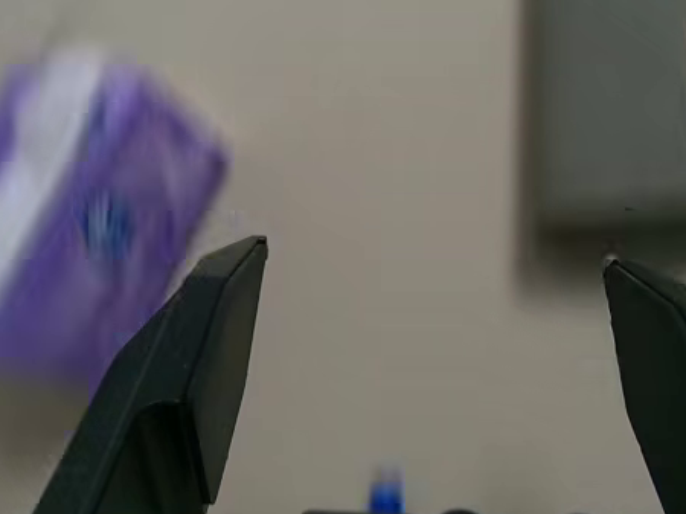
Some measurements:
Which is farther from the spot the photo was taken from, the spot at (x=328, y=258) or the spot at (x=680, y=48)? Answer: spot at (x=328, y=258)
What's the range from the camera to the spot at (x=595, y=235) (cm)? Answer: 18.8
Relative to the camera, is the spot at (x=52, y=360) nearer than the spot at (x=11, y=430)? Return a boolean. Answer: true
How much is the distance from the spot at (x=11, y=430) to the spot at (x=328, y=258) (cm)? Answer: 16.3
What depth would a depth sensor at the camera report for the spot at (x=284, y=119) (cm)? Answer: 27.1
